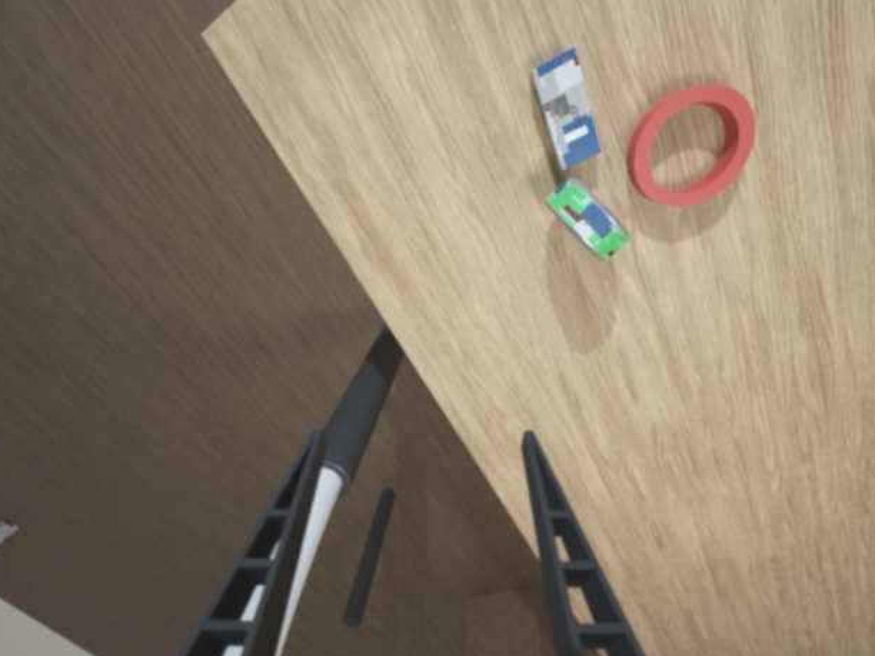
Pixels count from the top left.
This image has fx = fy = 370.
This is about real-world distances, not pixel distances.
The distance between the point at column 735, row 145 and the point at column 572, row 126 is 15.0 centimetres.
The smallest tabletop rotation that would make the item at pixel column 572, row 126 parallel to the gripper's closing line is 64 deg.
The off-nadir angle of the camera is 27 deg.
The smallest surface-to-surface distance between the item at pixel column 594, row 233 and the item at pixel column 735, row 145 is 3.7 centimetres.
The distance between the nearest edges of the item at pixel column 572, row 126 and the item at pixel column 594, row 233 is 1.1 centimetres.
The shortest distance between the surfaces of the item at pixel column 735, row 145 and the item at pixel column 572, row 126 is 2.9 centimetres.
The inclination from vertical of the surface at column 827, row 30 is 90 deg.
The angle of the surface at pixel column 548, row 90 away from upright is 89 deg.
